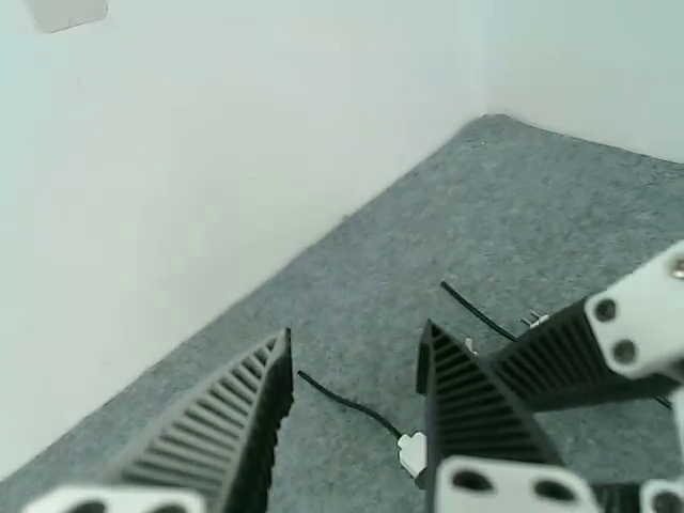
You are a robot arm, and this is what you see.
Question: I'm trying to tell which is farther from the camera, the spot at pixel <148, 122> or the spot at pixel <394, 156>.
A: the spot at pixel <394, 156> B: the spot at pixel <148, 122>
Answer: A

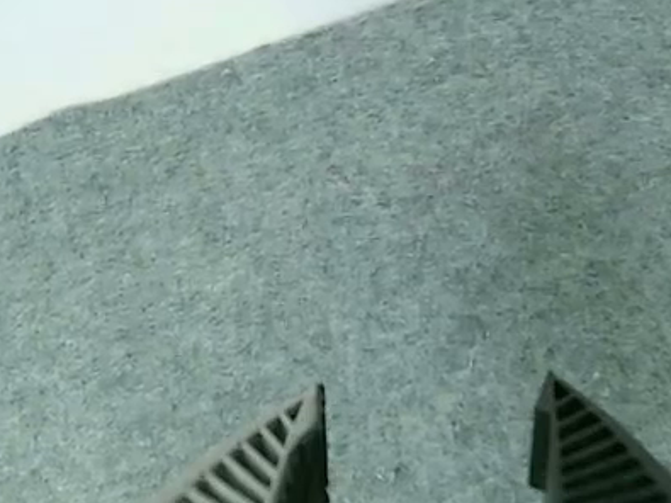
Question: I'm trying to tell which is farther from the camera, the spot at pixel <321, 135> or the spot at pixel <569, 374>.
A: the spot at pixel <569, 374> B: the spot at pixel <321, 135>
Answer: B

